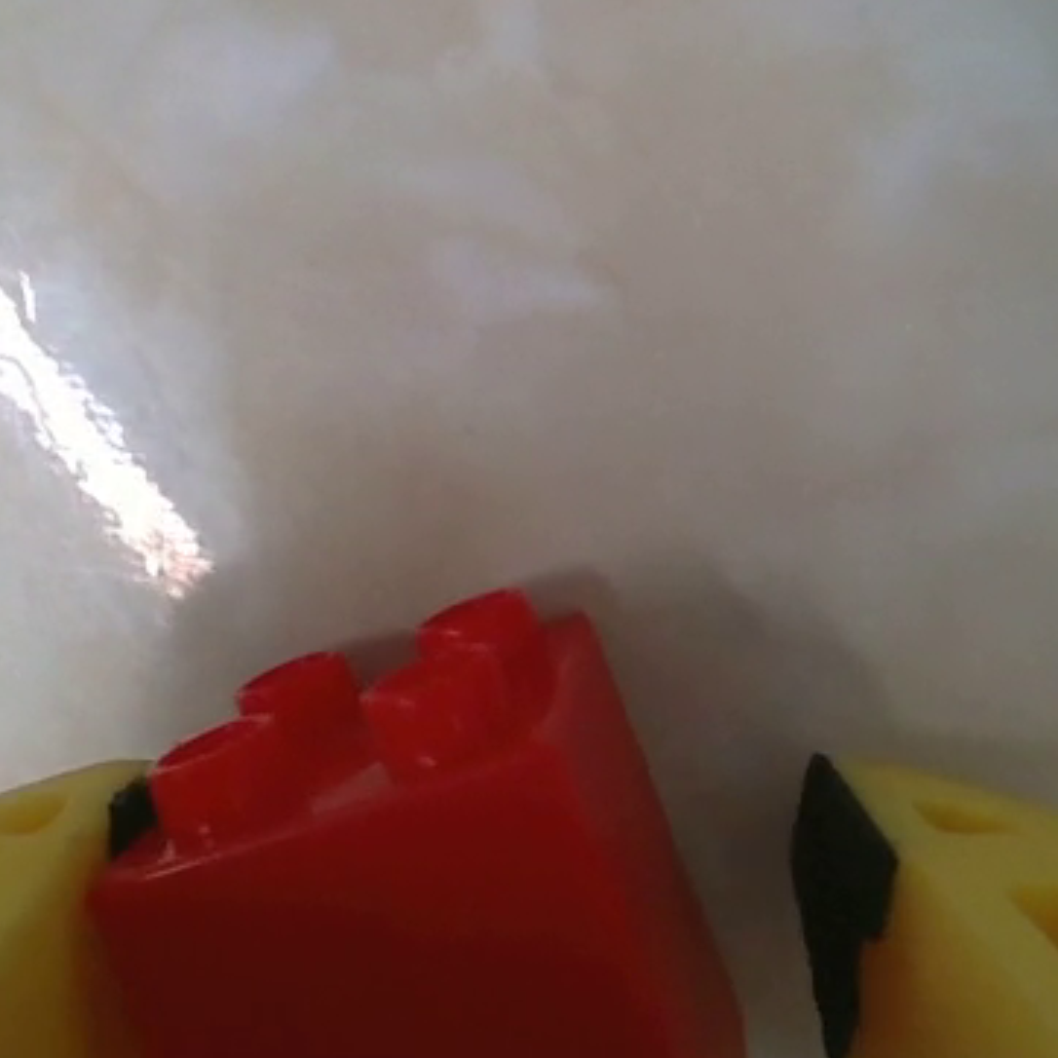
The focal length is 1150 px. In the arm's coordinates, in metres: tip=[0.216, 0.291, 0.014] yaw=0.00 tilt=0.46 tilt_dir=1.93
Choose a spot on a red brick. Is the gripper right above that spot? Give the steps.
Red brick: at (398, 884)
Going straight down, the gripper lands at: (493, 818)
Offset right in the picture ≈ -0.002 m
Offset up in the picture ≈ 0.006 m, ignoring height (the point only appears below the landing spot because of the viewpoint)
Picture right, in the arm's axes = (cos(yaw), sin(yaw)) = (cos(0.00), sin(0.00)) = (1.000, 0.000)
Picture up, in the arm's axes = (-sin(yaw), cos(yaw)) = (0.000, 1.000)
Move = offset right · picture right + offset up · picture up = -0.002 · (1.000, 0.000) + 0.006 · (0.000, 1.000) = (-0.002, 0.006) m
Goal = tip + move = (0.216, 0.291) + (-0.002, 0.006) = (0.214, 0.297) m
Distance to move = √((-0.002)² + 0.006²) = 0.006 m
Lined up (within 0.02 m)? 0.006 < 0.02, so yes
